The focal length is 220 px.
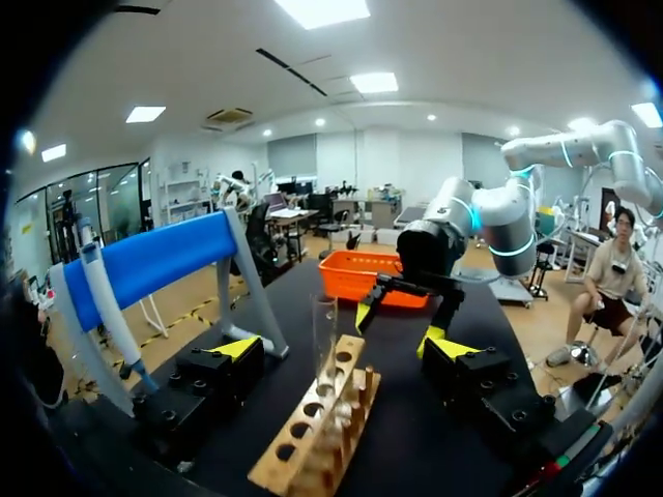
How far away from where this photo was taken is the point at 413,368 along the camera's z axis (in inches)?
13.40

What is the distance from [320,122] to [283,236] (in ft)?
9.441

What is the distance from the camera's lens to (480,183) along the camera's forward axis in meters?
4.210

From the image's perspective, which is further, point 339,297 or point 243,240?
point 339,297

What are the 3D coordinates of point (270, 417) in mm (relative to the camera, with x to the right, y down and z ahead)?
(-103, 229, 245)

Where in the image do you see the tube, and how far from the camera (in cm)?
(324, 337), 17.9 cm

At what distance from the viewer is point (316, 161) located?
17.236 feet

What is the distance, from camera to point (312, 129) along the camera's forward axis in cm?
457.9

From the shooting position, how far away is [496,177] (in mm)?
4061

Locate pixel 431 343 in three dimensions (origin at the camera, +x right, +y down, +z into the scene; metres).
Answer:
(0.041, 0.039, 0.091)

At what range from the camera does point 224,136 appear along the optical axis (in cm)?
393.3

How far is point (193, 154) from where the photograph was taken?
3556mm

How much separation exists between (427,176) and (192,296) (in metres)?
5.029

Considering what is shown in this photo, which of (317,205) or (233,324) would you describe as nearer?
(233,324)

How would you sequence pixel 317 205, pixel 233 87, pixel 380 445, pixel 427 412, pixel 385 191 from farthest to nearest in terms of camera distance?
pixel 317 205
pixel 385 191
pixel 233 87
pixel 427 412
pixel 380 445

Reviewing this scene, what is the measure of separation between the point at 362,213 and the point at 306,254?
1515 mm

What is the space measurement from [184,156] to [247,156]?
74.54 inches

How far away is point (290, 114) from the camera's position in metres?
3.483
